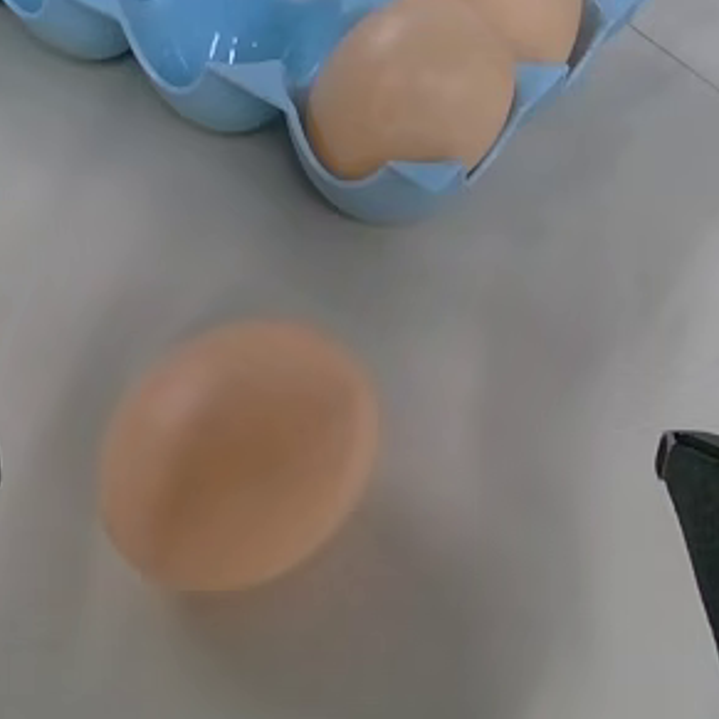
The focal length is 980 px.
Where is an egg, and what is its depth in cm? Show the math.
Position in the image: (240, 448)
Edges: (130, 563), (342, 351)
Size in the image = sqrt((342 - 130)^2 + (563 - 351)^2) = 300 px
True size: about 4.8 cm
Distance = focal length * true size / size in the image = 980 * 4.8 / 300 = 15.7 cm
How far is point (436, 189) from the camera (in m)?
0.19
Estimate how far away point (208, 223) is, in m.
0.23
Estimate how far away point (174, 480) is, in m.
0.14
